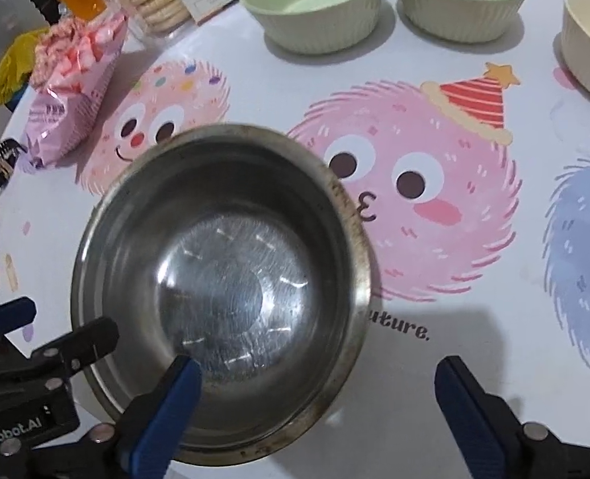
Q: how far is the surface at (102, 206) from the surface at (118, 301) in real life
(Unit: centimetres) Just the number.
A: 6.4
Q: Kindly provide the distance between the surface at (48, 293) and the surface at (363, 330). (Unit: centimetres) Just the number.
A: 30.1
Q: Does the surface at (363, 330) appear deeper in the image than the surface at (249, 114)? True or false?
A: False
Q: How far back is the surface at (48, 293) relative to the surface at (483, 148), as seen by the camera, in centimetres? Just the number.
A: 7.2
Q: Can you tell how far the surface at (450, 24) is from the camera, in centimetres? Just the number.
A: 21.0
